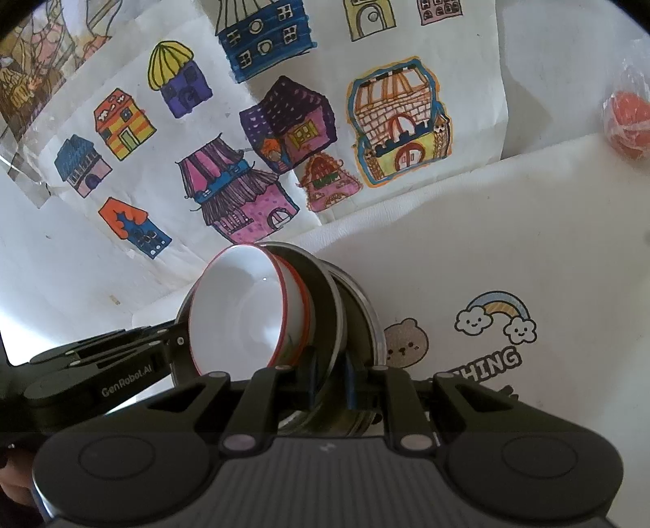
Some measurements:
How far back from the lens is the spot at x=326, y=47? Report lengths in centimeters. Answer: 15.2 cm, roughly.
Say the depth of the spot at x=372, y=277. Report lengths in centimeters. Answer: It's 23.8 cm away.
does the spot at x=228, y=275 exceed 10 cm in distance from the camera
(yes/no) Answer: Yes
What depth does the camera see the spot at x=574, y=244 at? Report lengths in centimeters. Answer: Approximately 18.1 cm.
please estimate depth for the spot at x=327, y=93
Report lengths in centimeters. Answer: The spot at x=327, y=93 sits about 18.1 cm away.
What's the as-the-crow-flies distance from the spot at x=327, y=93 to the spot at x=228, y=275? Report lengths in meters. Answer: Roughly 0.141 m.
